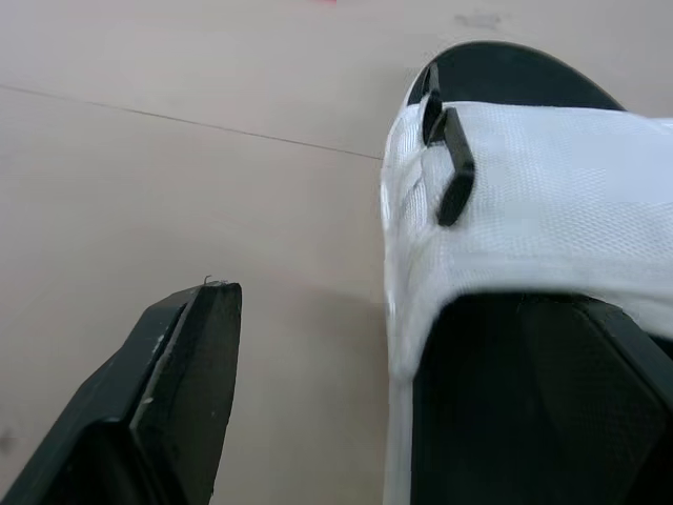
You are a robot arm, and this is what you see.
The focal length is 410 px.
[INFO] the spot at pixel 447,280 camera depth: 79 mm.
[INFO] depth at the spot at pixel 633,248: 86 mm.
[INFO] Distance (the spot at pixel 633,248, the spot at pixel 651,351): 31 mm.
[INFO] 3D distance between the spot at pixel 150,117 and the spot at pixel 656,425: 207 mm.
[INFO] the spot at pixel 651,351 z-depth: 64 mm.
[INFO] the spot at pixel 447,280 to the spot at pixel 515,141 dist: 54 mm.
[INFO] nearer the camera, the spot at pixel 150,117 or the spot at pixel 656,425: The spot at pixel 656,425.
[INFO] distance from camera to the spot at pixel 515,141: 110 mm.
